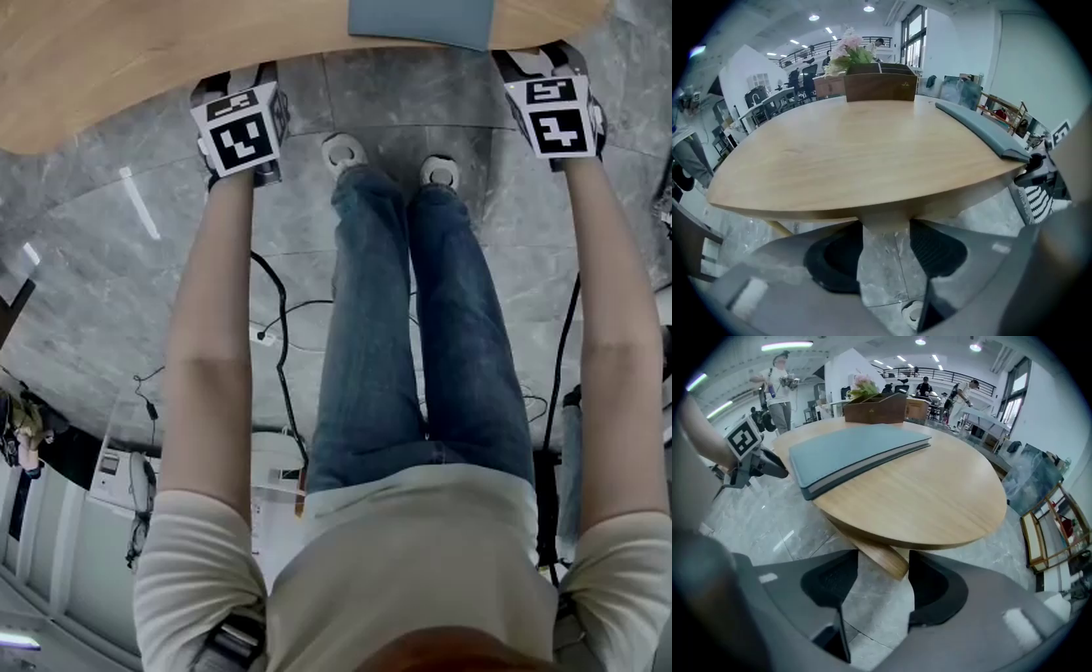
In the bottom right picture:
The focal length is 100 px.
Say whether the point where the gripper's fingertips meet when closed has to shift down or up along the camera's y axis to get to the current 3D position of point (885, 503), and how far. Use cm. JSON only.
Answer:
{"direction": "up", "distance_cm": 5.3}

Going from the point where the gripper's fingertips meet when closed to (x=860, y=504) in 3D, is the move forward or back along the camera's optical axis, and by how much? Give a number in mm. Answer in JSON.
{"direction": "back", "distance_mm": 39}

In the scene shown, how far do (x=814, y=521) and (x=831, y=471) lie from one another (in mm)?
605

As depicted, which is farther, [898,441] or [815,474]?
[898,441]

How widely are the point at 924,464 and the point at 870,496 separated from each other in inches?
3.26

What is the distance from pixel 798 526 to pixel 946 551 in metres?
0.870

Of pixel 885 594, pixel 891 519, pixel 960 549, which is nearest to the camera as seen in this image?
pixel 891 519

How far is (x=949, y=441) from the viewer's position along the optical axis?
0.217 meters

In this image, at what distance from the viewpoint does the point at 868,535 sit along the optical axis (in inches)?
2.55

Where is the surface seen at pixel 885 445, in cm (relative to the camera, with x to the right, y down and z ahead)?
(0.3, -6.9, 10.8)

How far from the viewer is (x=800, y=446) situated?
11.5cm

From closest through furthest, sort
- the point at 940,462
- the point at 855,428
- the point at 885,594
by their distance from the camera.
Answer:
the point at 940,462 < the point at 855,428 < the point at 885,594

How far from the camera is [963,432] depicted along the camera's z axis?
1.919 meters

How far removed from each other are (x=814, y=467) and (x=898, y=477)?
7.8cm

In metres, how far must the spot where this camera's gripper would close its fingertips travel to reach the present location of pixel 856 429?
0.203

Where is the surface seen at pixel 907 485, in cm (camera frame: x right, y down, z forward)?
(2.1, -1.5, 8.3)

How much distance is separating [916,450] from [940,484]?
0.271 ft

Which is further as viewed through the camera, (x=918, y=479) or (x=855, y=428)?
(x=855, y=428)

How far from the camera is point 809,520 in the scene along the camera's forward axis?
52.4cm

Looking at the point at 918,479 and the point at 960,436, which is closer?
the point at 918,479

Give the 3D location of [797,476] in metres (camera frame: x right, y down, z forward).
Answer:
(-0.072, -0.022, 0.067)

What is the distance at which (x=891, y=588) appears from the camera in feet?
1.140

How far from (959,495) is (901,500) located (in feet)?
0.195

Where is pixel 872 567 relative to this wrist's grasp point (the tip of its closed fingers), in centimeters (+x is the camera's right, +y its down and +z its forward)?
(-4.1, 23.7, 29.4)

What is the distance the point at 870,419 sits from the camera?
267mm

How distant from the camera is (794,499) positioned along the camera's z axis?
61.8cm

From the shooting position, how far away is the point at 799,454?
9.6 centimetres
